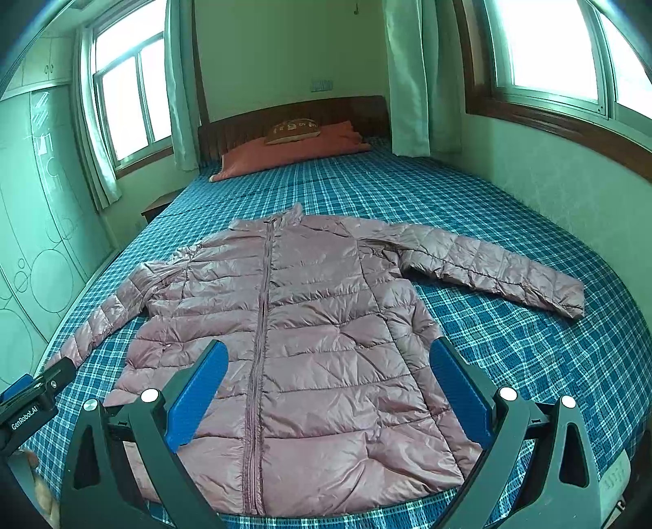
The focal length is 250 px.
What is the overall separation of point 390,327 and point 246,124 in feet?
6.186

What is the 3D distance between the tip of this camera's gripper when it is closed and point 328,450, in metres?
0.154

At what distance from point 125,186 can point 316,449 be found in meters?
2.661

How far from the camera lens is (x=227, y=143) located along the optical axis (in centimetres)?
161.6

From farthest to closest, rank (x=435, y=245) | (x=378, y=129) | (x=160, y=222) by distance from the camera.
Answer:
(x=378, y=129) > (x=160, y=222) > (x=435, y=245)

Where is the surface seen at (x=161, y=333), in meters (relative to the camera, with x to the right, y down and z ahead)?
(-0.285, 0.097, 0.344)

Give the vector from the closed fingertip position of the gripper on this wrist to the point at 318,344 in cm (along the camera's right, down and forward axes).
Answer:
(-1.7, 5.4, 19.0)

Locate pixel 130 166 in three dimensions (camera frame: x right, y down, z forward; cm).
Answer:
(-186.4, -101.2, 160.9)

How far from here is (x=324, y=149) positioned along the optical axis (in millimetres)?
1480

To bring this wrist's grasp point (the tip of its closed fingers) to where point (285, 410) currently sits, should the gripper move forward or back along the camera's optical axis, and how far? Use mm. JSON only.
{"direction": "forward", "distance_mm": 112}

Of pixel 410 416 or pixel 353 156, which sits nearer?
pixel 410 416

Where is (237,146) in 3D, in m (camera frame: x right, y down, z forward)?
(-0.692, -0.950, 1.595)

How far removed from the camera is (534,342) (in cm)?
27.9

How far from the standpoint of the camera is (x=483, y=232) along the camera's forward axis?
0.534 m

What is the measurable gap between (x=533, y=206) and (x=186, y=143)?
1984 mm

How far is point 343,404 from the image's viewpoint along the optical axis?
247 mm

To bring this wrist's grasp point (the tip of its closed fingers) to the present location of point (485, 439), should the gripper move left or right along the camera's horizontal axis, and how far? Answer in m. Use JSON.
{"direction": "right", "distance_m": 0.046}

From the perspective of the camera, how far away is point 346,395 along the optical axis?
0.256 m

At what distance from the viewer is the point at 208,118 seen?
58.98 inches

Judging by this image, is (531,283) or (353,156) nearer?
(531,283)

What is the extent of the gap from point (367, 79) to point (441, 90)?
3.665 ft

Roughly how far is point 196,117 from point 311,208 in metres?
1.507

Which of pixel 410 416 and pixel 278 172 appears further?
pixel 278 172

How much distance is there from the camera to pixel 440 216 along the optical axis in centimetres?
62.2

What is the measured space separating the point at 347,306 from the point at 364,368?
11.2 cm

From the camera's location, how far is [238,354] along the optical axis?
30.4 centimetres

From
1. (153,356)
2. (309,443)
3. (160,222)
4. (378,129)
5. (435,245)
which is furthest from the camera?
(378,129)
